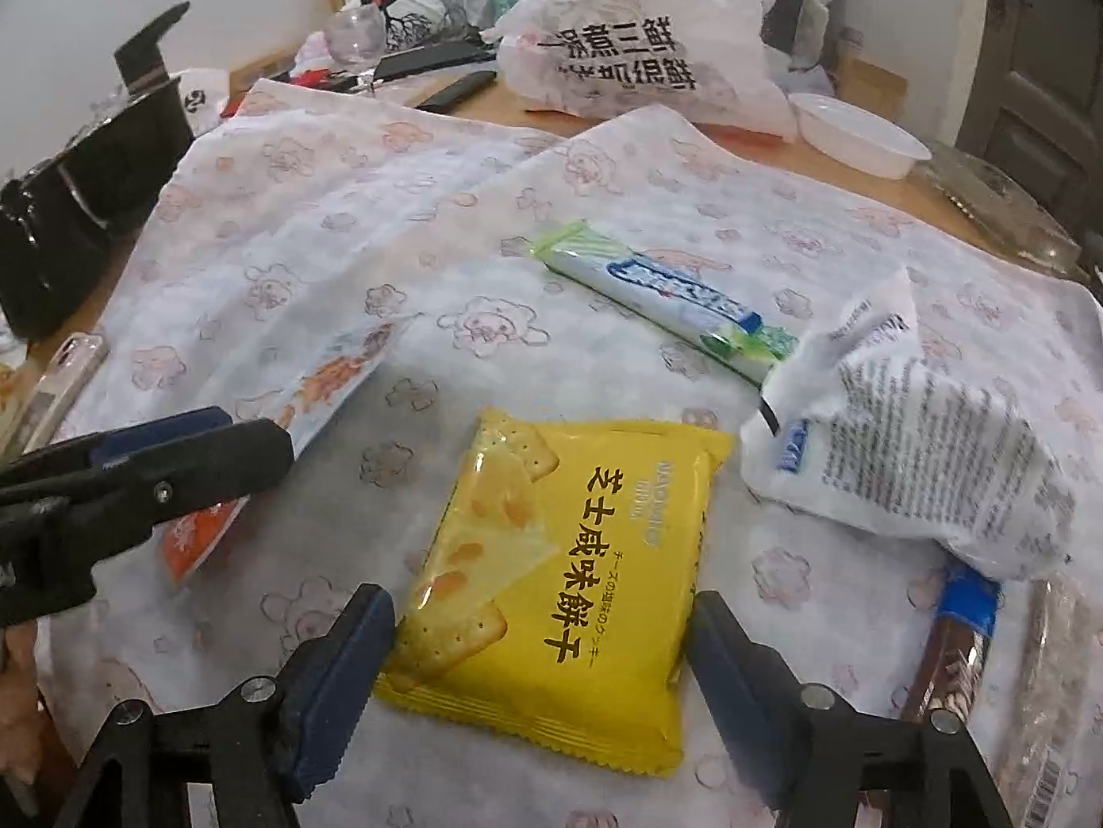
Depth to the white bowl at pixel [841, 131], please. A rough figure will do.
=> Looks like 26 centimeters.
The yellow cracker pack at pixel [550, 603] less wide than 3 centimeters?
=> nope
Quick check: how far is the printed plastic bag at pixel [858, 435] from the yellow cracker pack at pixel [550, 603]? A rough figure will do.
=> It comes to 10 centimeters.
